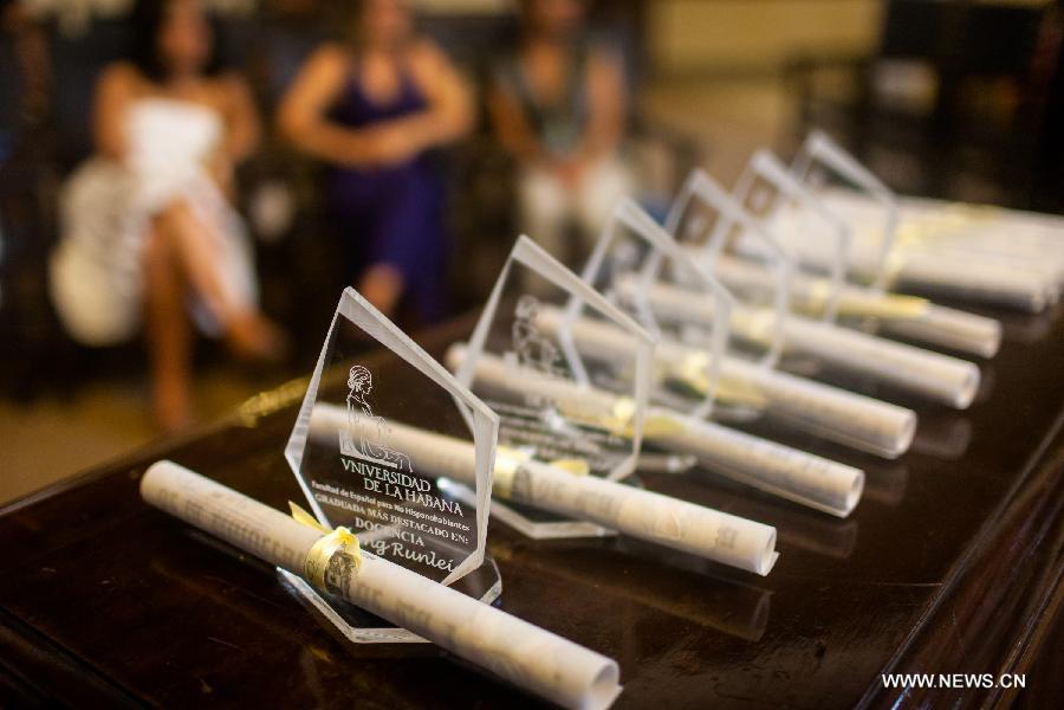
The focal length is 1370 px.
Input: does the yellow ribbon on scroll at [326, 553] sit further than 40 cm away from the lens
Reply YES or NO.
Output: YES
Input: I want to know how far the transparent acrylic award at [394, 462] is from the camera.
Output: 74 cm
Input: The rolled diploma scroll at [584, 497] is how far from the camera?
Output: 78 cm
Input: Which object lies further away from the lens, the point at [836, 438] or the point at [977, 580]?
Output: the point at [836, 438]
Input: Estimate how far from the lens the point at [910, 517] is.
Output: 80 cm
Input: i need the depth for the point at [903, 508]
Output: 81 cm
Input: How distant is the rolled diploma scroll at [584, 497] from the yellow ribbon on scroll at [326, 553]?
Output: 15 cm
